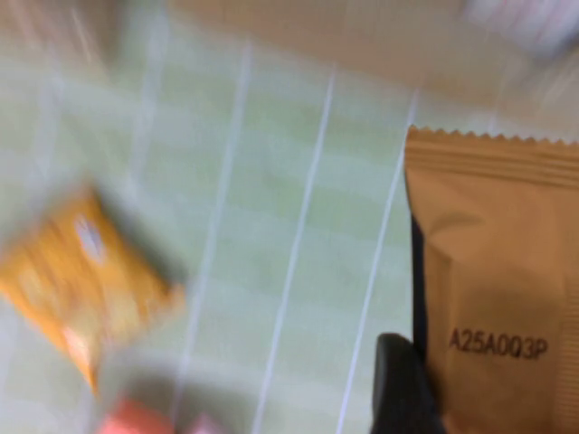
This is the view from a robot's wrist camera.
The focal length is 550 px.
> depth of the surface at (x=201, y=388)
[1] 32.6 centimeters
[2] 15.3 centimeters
1
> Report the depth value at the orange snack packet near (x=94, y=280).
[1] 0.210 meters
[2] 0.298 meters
2
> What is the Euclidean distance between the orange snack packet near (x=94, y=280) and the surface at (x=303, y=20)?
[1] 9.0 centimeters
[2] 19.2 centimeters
2
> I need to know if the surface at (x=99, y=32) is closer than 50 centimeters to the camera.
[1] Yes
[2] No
1
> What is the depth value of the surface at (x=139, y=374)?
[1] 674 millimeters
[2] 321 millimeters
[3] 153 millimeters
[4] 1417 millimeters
2
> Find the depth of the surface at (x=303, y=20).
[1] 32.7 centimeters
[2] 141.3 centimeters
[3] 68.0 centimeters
1
